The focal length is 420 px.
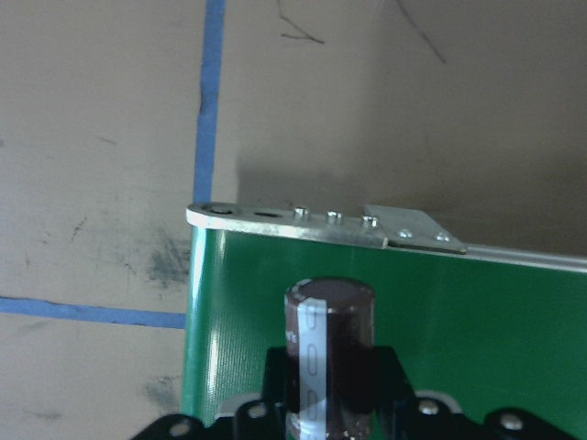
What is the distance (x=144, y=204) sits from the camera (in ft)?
0.790

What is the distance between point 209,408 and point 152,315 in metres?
0.086

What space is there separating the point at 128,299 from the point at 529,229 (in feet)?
0.780

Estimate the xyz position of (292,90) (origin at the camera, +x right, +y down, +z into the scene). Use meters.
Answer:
(-0.003, -0.069, 0.226)

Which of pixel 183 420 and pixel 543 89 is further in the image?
pixel 543 89

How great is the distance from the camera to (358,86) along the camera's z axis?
226 mm

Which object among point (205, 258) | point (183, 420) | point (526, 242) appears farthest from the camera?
point (526, 242)

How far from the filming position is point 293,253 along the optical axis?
0.572ft

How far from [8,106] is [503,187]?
276 millimetres

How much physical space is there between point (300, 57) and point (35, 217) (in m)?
0.175

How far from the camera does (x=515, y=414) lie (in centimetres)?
10.5

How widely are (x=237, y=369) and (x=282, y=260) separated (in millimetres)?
55

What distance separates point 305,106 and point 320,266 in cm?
9.6

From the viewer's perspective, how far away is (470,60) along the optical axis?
0.730 ft

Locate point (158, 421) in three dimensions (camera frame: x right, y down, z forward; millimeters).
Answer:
(-35, 51, 107)

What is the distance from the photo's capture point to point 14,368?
0.265 meters

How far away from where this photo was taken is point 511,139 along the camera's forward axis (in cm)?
23.2

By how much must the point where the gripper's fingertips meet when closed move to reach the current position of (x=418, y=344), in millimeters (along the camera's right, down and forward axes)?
(41, -4, 24)

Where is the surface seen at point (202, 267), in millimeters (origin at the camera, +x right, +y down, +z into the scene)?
(-40, 20, 176)

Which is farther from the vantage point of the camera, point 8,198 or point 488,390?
point 8,198

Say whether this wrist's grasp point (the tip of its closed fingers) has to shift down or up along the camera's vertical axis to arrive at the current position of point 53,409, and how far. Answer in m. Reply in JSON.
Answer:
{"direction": "down", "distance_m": 0.064}

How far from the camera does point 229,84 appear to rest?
0.741 ft

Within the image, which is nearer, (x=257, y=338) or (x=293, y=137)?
(x=257, y=338)

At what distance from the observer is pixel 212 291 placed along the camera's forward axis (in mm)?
178

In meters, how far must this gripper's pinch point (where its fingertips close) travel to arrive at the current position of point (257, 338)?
0.038

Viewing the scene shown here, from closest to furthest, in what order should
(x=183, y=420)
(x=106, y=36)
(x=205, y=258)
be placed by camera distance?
(x=183, y=420) < (x=205, y=258) < (x=106, y=36)

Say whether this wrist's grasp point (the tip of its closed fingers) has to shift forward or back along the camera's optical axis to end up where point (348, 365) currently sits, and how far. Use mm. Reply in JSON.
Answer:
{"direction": "back", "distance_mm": 28}
